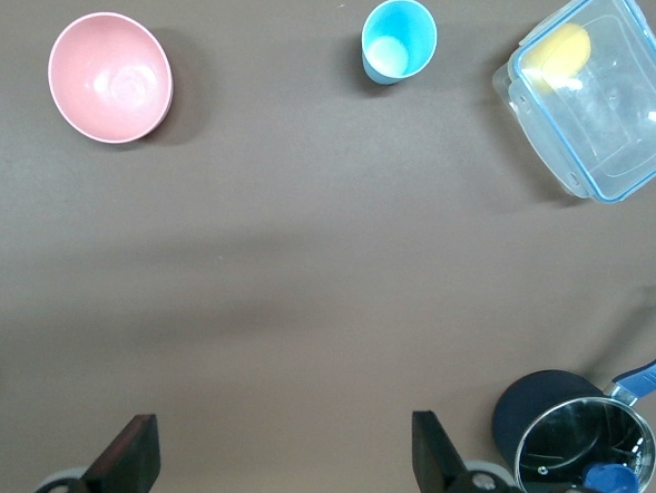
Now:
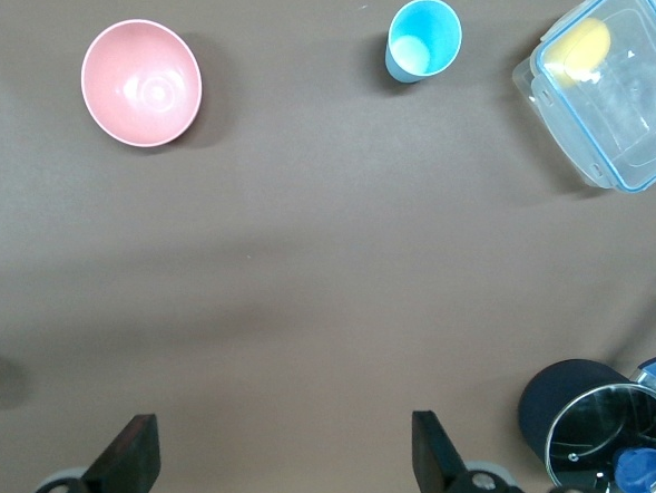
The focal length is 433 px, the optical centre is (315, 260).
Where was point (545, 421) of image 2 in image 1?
[516, 432]
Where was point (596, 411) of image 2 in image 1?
[567, 424]
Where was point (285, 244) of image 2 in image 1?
[257, 246]
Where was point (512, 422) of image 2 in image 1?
[486, 432]
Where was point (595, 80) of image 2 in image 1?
[573, 88]
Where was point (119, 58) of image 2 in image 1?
[89, 52]
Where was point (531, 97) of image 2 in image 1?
[510, 103]
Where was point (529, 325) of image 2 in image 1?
[505, 334]
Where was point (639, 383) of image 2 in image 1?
[612, 397]
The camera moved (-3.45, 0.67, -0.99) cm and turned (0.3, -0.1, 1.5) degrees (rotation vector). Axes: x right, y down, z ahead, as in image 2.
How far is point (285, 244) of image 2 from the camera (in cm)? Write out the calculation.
Same point in image 1: (257, 246)
Lens distortion: small
Without the rotation = (257, 246) rotated by (-0.3, 0.1, -1.5) degrees = (257, 250)
Disparity in x = 257 − 285 = -28 px
Pixels from centre = 257 − 315 = -58 px
Depth = (focal length × move right − pixels from centre × move ahead) / disparity = (433 × (-3.45) − (-58) × (-0.99)) / (-28) = (-1493.85 − 57.42) / (-28) = -1551.27 / (-28) = 55.4 cm
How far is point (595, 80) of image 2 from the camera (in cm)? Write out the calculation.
Same point in image 1: (573, 88)
Lens distortion: small
Without the rotation = (573, 88) rotated by (-0.3, 0.1, -1.5) degrees = (569, 84)
Disparity in x = 569 − 595 = -26 px
Pixels from centre = 569 − 315 = 254 px
Depth = (focal length × move right − pixels from centre × move ahead) / disparity = (433 × (-3.45) − 254 × (-0.99)) / (-26) = (-1493.85 − (-251.46)) / (-26) = -1242.39 / (-26) = 47.8 cm
